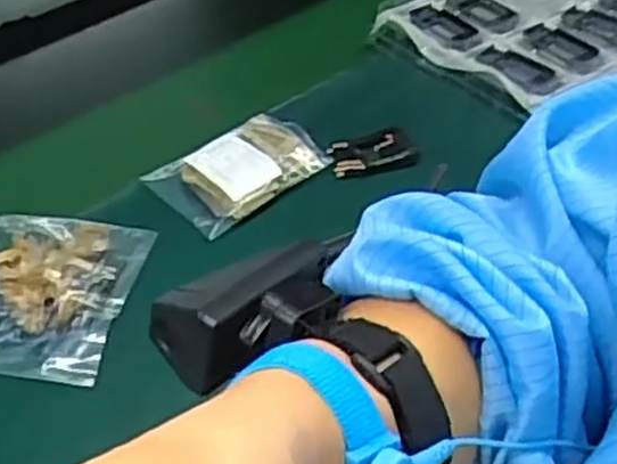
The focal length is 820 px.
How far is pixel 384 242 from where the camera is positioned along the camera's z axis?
0.306 m

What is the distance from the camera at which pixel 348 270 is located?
1.010 ft

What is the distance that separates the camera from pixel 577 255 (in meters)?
0.316

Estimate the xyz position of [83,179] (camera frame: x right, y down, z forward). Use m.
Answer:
(-0.210, -0.049, 0.751)

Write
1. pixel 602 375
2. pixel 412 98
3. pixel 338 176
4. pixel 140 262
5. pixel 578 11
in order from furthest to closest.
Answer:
pixel 578 11, pixel 412 98, pixel 338 176, pixel 140 262, pixel 602 375

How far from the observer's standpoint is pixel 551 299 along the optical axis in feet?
0.972

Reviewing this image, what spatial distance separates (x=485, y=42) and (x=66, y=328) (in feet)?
1.568

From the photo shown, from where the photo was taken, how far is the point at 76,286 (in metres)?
0.556

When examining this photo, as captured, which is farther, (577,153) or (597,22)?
(597,22)

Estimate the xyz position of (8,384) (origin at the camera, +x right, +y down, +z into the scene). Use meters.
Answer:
(-0.187, 0.094, 0.506)

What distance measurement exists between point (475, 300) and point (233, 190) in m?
0.371

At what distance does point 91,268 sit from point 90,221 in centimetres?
4.9

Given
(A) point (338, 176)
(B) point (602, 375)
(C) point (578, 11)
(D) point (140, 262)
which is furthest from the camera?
(C) point (578, 11)

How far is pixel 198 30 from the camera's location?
3.165 feet

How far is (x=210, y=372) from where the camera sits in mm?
280

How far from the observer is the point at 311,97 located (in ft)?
2.426

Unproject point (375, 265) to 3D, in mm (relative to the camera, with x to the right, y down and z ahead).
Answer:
(24, 12, 308)

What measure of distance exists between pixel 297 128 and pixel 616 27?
35.2cm

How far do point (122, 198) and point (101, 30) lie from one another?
1.072 feet

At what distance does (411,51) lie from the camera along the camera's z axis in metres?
0.803

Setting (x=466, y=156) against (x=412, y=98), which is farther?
(x=412, y=98)

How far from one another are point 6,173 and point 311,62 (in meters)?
0.322

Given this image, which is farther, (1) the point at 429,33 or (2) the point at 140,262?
(1) the point at 429,33
